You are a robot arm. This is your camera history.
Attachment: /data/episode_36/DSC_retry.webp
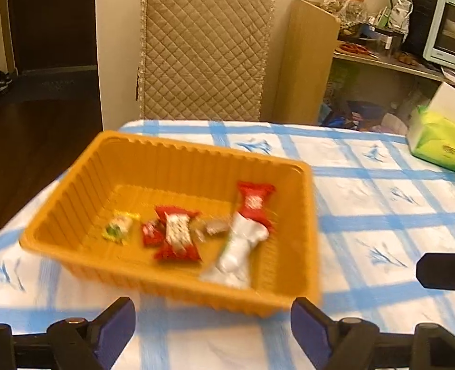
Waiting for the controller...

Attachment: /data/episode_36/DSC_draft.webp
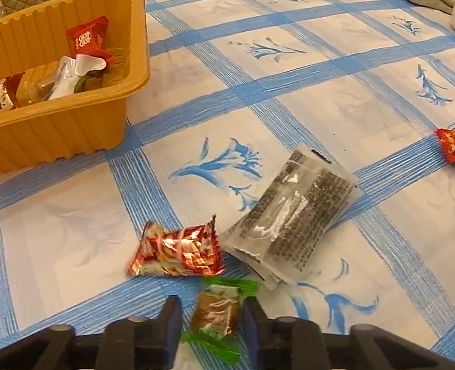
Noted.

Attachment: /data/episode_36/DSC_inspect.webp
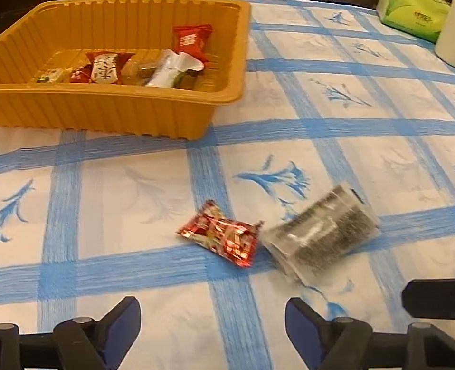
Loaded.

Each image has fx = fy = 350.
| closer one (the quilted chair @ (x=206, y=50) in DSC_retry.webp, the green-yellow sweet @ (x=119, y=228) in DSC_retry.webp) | The green-yellow sweet |
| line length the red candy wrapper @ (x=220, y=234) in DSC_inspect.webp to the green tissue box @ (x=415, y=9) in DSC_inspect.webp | 57.0 cm |
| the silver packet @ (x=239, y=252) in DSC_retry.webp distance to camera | 35.7 cm |
